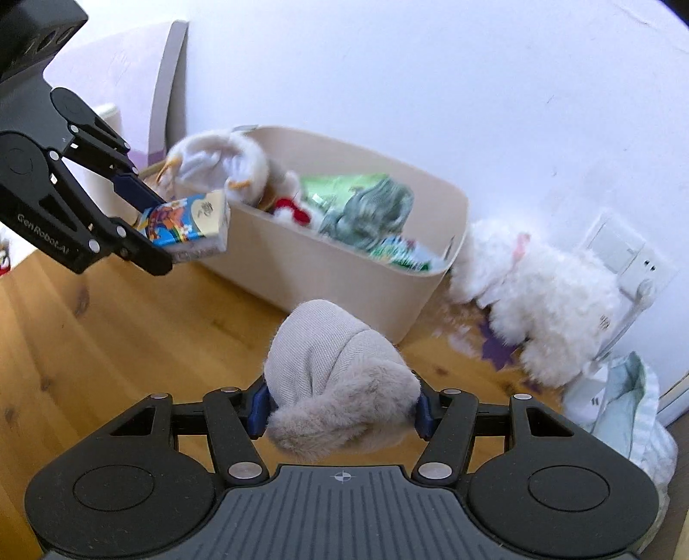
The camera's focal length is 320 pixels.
**Question:** I'm trying to tell which is farther from the camera, point (237,351) or point (609,393).
a. point (609,393) b. point (237,351)
**Answer:** a

**Question:** Checking: how far is point (486,228) from my camera right now?
a. 0.19 metres b. 0.74 metres c. 0.09 metres d. 0.37 metres
**Answer:** d

**Question:** How much farther into the scene does point (522,217) lie than point (297,234)?
a. 0.15 metres b. 0.28 metres
**Answer:** a

**Question:** How far off is point (155,361) from point (486,228)?
a. 0.26 metres b. 0.11 metres c. 0.17 metres d. 0.40 metres
**Answer:** d

**Question:** Say the depth of point (123,84).
a. 0.46 metres b. 1.25 metres c. 2.05 metres d. 0.76 metres
**Answer:** a

**Question:** please estimate depth for point (155,361)
a. 0.26 metres b. 0.41 metres c. 0.17 metres d. 0.64 metres
**Answer:** a

